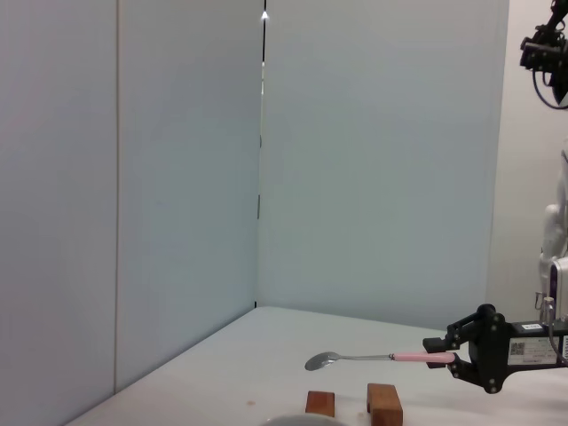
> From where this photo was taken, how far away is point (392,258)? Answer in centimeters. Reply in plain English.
The depth is 91.7 centimetres.
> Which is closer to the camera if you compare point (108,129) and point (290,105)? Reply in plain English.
Should be point (108,129).
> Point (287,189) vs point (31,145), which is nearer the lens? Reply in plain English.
I'd say point (31,145).
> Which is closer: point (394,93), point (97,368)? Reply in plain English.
Point (97,368) is closer.
